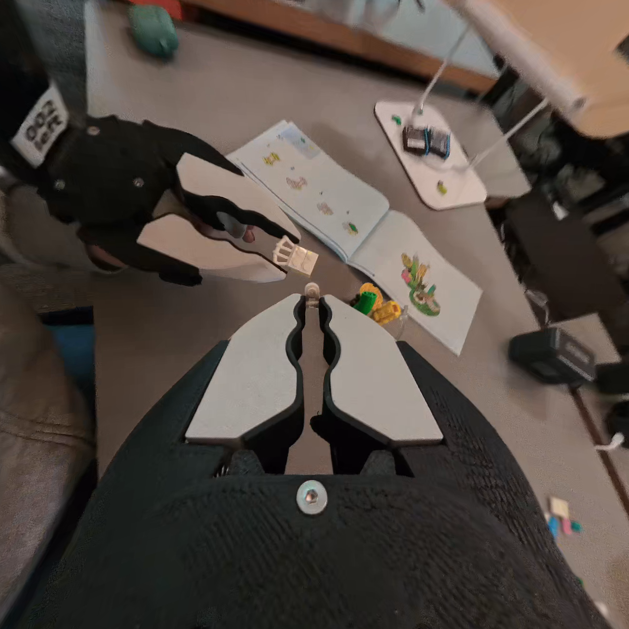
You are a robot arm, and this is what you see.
The depth of the spot at x=136, y=6 is 315 mm.
The depth of the spot at x=117, y=527 is 49 mm.
The depth of the spot at x=3, y=288 is 222 mm.
